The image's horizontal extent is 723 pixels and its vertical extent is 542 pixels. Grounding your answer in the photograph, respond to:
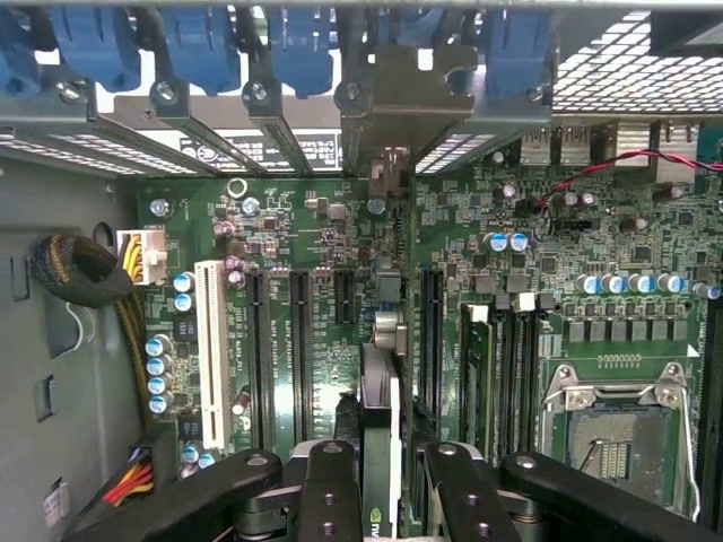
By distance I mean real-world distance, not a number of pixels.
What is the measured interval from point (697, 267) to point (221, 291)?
23.0cm

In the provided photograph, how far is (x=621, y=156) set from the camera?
160mm

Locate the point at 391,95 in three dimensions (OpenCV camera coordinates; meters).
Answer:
(0.007, -0.038, 0.094)

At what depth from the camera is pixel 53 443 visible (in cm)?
15.7

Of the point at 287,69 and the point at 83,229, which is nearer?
the point at 287,69

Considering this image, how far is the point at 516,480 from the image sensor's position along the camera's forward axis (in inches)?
3.74

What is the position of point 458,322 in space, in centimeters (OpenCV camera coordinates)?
(4.7, 2.2, 21.4)

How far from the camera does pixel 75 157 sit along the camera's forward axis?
14.2 centimetres

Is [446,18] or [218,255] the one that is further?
[218,255]

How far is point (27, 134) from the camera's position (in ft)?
0.350

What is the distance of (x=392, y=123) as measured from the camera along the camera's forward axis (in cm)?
10.4

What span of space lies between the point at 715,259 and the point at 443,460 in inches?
7.94

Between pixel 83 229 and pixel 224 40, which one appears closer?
pixel 224 40

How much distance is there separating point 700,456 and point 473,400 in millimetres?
124

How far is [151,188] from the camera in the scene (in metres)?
0.204

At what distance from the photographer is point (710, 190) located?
213 millimetres

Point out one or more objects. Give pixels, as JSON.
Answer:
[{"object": "gpu", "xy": [381, 372]}]

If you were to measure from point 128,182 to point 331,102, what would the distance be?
0.142 meters
